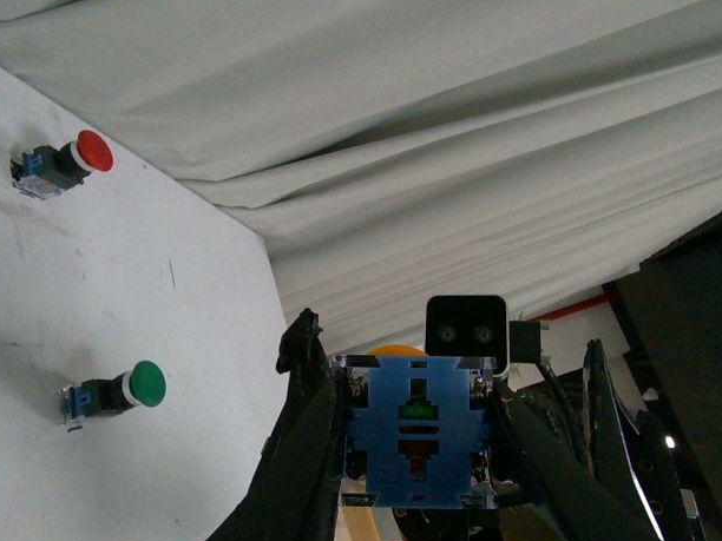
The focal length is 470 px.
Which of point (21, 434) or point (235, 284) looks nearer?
point (21, 434)

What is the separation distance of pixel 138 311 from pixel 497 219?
2.702 ft

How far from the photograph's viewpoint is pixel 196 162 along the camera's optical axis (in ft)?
2.166

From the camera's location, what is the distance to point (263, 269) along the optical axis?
0.980 m

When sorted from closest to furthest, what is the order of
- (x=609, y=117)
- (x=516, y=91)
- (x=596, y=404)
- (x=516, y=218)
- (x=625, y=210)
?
(x=596, y=404) < (x=516, y=91) < (x=609, y=117) < (x=516, y=218) < (x=625, y=210)

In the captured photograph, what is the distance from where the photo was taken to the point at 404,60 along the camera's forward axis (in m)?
0.556

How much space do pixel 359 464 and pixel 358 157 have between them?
0.667 m

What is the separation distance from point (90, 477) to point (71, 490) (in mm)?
21

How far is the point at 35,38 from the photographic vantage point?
415 millimetres

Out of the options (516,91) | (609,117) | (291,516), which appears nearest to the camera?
(291,516)

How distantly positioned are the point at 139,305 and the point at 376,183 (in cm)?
43.5

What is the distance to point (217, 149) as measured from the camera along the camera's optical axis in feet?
2.101

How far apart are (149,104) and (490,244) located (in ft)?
3.002

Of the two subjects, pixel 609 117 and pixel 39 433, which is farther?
pixel 609 117

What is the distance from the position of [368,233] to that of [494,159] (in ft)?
1.063

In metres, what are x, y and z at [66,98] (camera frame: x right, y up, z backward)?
(-0.308, 0.180, -0.495)

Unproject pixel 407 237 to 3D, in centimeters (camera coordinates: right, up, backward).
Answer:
(10.0, 7.1, -101.7)

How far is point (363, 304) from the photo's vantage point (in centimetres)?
134.8

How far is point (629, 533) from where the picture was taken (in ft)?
0.198

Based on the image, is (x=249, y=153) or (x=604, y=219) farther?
(x=604, y=219)

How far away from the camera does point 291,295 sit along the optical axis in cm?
111.8

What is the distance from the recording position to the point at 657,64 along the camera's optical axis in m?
0.687

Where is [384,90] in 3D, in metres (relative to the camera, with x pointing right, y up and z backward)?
(0.029, 0.227, -0.595)
